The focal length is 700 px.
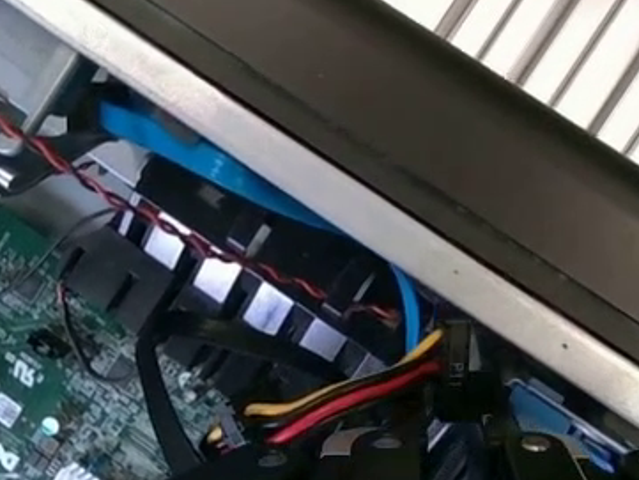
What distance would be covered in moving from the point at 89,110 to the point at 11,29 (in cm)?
7.3

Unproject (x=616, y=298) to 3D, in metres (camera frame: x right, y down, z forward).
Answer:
(0.064, 0.013, 0.144)

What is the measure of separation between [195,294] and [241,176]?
0.282 ft

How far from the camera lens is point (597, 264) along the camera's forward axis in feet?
0.475

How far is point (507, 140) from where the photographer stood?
0.484 ft

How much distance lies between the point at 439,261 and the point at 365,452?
0.059 meters

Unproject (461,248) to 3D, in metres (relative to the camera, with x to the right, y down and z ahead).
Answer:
(0.031, 0.002, 0.151)

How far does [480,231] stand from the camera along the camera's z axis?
150 mm

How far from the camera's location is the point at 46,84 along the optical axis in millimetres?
174

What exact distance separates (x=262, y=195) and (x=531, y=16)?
20.6 centimetres

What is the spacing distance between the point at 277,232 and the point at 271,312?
2.7cm

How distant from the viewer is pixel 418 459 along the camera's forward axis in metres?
0.100

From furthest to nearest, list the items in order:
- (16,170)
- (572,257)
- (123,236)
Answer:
(123,236), (16,170), (572,257)

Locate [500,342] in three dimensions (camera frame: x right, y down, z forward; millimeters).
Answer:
(44, 25, 167)

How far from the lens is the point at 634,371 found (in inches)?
5.75

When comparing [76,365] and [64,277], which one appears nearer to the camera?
[64,277]

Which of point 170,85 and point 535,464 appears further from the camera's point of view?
point 170,85

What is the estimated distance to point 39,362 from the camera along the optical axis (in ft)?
1.105

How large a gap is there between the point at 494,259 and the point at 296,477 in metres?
0.072

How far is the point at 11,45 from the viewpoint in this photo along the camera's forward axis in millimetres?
244

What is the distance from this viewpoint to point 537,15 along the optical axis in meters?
0.312

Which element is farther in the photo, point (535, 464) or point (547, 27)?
point (547, 27)

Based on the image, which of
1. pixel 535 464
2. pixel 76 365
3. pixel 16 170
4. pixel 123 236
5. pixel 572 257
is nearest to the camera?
pixel 535 464
